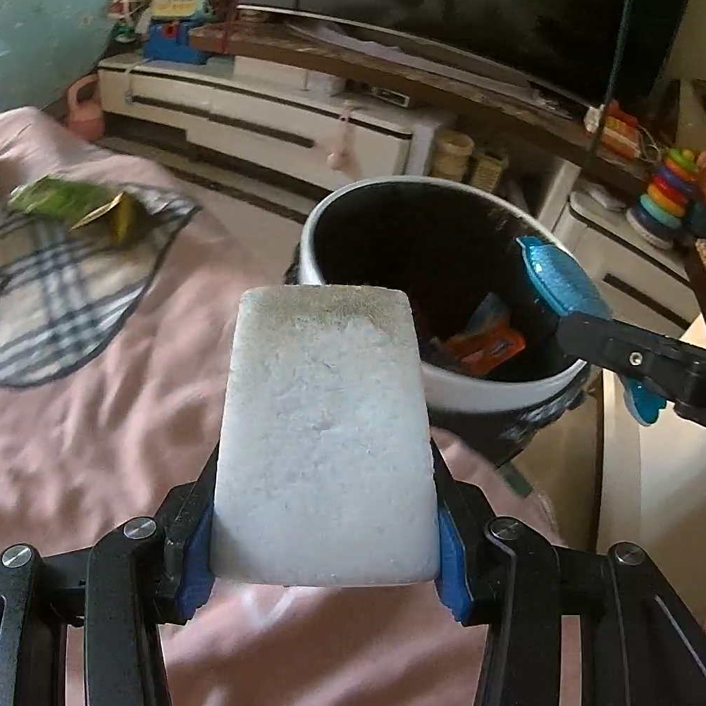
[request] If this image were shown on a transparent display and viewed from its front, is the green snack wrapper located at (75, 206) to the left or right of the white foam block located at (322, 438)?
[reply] left
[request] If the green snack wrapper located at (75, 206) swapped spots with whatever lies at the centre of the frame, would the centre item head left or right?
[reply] left
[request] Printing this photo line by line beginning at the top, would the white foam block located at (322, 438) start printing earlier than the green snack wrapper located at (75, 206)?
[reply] no
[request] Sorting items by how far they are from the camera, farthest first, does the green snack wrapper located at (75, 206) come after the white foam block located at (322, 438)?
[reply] no
